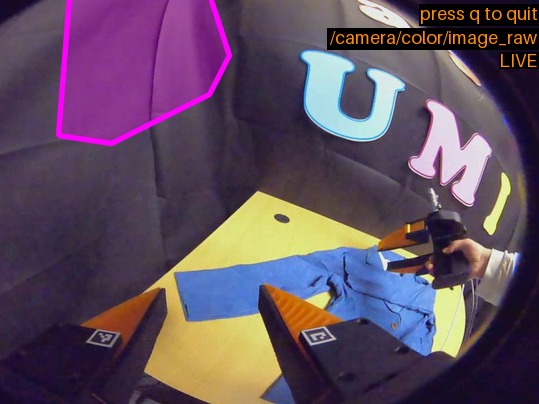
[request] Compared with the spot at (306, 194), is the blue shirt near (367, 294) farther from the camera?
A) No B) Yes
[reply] A
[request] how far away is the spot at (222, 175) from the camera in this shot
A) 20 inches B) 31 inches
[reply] B
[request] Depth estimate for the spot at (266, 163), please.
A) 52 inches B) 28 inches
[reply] B
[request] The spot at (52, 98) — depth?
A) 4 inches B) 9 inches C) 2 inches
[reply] B
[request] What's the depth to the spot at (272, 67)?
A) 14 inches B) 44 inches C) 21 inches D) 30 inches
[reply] C
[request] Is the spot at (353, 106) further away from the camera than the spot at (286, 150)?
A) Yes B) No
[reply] B
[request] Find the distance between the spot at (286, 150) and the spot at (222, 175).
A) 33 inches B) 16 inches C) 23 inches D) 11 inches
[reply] D
